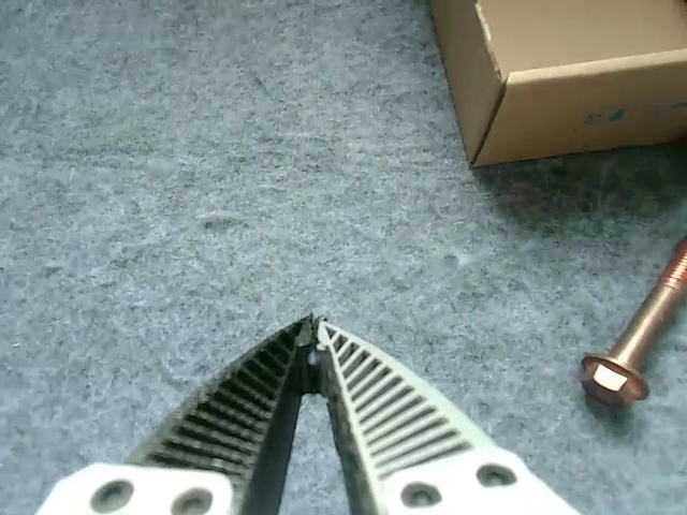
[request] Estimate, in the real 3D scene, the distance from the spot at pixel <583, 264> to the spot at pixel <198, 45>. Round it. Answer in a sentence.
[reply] The segment joining the spot at pixel <583, 264> and the spot at pixel <198, 45> has a length of 19 centimeters.
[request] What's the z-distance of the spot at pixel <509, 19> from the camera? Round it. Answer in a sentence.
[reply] From where the picture was taken, the spot at pixel <509, 19> is about 21 centimeters away.
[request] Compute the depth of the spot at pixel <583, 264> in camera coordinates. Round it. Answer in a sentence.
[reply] The scene depth at the spot at pixel <583, 264> is 18 centimeters.
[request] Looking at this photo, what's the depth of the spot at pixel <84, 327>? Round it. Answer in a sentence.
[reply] In this image, the depth of the spot at pixel <84, 327> is roughly 18 centimeters.
